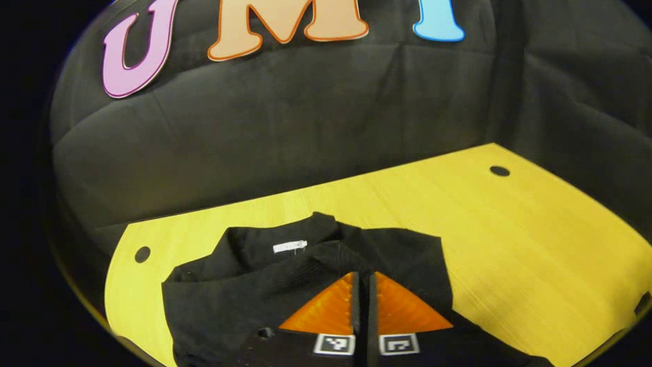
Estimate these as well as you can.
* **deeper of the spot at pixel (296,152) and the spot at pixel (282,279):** The spot at pixel (296,152).
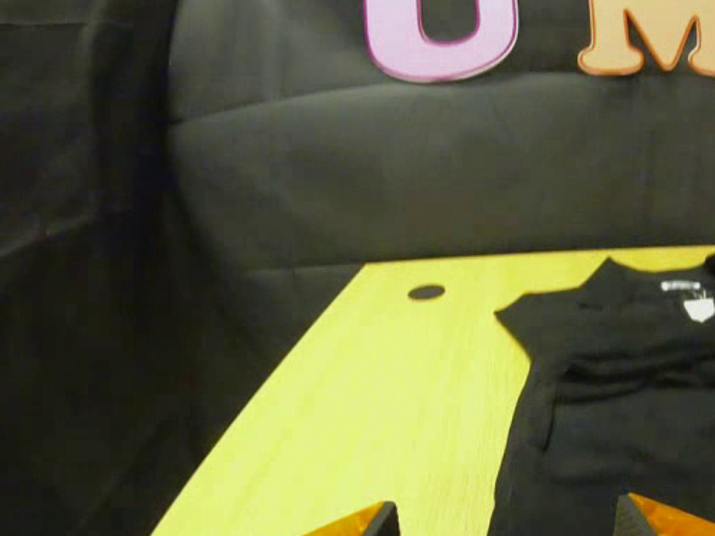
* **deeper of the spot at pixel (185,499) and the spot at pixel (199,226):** The spot at pixel (199,226).
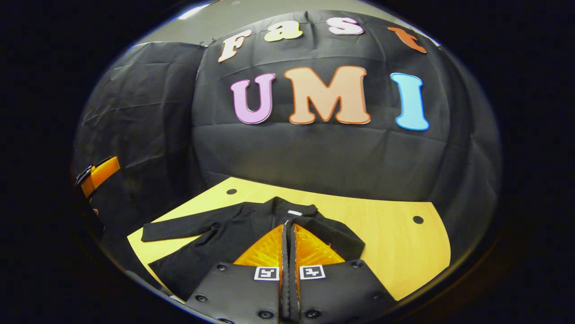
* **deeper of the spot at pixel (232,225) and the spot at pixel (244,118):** The spot at pixel (244,118).
